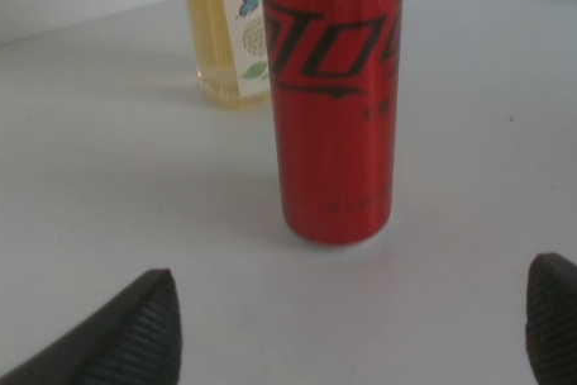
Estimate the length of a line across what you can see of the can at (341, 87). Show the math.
True size ~ 5.2 cm
Edge pixels: (271, 87), (396, 87)
Size in the image = 396 - 271 = 125 px
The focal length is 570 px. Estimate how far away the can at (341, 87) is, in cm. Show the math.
Depth = focal length * true size / size in the image = 570 * 5.2 / 125 = 23.7 cm
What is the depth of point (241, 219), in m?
0.292
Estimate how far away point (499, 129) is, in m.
0.363
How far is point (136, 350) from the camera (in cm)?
9.7
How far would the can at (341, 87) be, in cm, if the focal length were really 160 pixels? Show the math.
Depth = focal length * true size / size in the image = 160 * 5.2 / 125 = 6.7 cm
